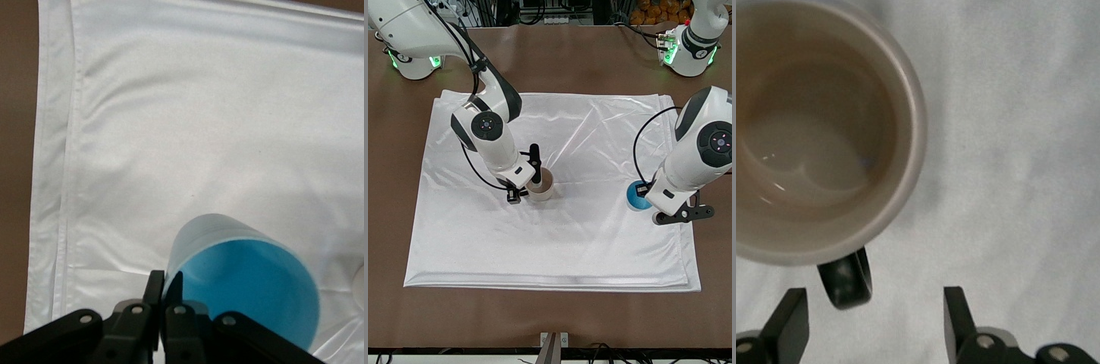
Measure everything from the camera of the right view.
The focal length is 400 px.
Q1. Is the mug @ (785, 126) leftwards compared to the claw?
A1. Yes.

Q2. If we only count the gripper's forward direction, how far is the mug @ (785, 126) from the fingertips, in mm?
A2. Around 58 mm to go.

